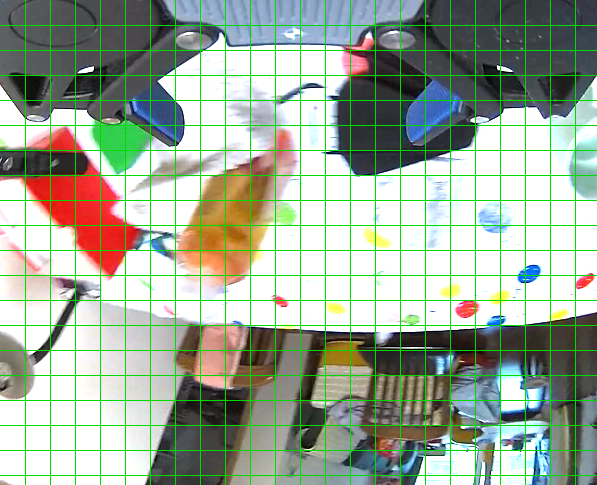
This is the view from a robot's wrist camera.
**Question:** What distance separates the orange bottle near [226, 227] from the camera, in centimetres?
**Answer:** Close to 23.8 cm.

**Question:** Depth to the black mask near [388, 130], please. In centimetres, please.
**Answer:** Around 25.9 cm.

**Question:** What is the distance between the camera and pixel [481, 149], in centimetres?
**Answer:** Close to 27.4 cm.

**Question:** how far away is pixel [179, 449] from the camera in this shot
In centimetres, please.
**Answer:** Estimated at 291.4 cm.

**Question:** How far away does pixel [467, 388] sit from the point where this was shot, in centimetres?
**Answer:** 196.4 cm.

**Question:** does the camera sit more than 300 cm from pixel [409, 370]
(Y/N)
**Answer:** N

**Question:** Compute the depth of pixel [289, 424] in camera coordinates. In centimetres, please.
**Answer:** Somewhere near 188.5 cm.

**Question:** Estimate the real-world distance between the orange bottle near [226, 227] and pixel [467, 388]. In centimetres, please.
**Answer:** About 230.8 cm apart.

